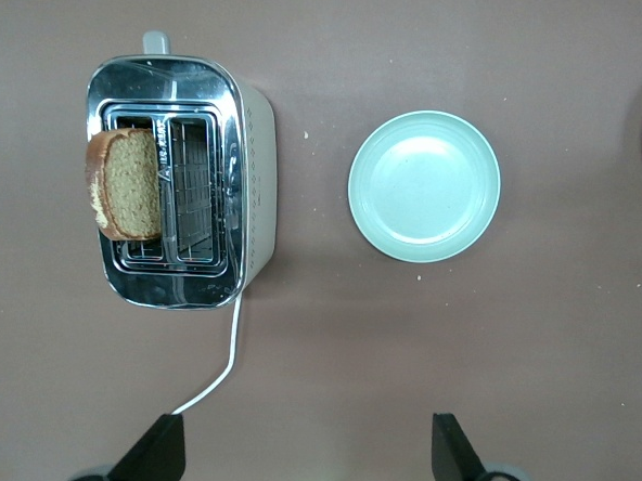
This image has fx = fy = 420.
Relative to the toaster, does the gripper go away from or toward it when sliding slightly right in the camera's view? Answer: away from
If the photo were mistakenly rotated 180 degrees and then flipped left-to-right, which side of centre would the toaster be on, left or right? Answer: left
